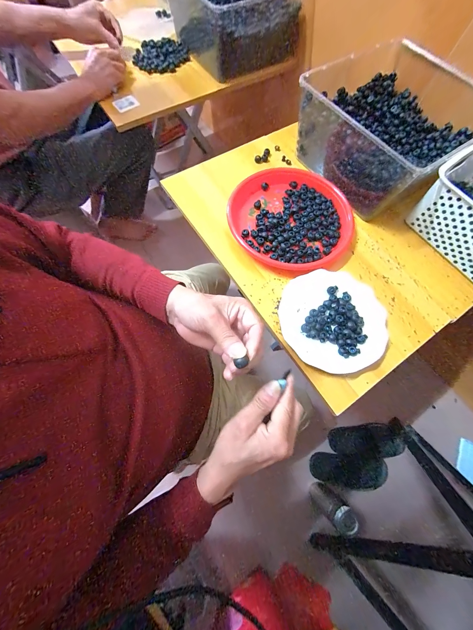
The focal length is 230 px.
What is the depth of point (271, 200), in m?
0.459
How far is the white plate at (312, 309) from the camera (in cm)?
41.4
